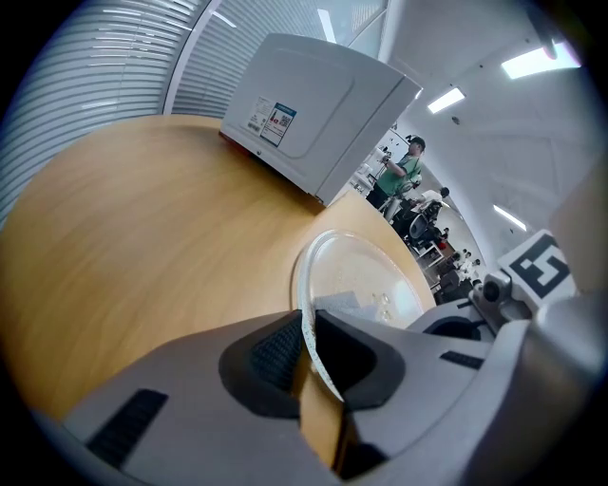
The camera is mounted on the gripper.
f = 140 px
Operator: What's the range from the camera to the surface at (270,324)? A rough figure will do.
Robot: Approximately 8 centimetres
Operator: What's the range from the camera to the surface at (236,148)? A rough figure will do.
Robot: Approximately 27 centimetres
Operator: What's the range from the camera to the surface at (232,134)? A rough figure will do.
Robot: Approximately 23 centimetres
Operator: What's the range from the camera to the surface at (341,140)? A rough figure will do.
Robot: Approximately 18 centimetres
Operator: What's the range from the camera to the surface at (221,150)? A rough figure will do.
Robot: Approximately 24 centimetres
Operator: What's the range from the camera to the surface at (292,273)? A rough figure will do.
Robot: Approximately 14 centimetres
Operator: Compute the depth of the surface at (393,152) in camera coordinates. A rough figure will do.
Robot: Approximately 203 centimetres
